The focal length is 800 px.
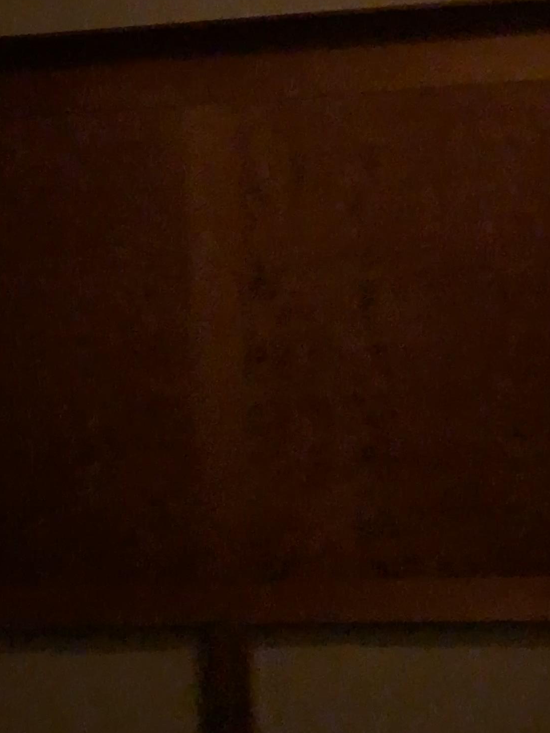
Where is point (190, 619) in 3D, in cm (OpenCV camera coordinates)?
(-20, 59, 183)

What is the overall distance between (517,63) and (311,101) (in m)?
0.47

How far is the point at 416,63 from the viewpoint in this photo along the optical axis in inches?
72.9

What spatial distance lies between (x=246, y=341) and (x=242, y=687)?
2.65 ft

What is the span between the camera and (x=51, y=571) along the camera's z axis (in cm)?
183

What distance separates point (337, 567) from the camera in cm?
183

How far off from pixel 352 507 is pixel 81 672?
0.75 m

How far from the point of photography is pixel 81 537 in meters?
1.84

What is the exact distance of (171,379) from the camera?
6.05 feet

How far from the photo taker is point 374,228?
1846 millimetres

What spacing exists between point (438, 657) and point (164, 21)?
161cm

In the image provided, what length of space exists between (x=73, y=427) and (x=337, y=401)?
0.61 m

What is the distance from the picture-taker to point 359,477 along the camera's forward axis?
6.01ft

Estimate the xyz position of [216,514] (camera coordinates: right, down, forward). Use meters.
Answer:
(-0.13, 0.34, 1.83)

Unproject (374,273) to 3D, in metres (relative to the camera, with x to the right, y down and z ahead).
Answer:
(0.23, -0.21, 1.84)

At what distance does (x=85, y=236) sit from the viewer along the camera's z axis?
185 cm

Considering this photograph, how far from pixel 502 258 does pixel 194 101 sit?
794 millimetres

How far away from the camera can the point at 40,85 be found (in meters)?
1.86
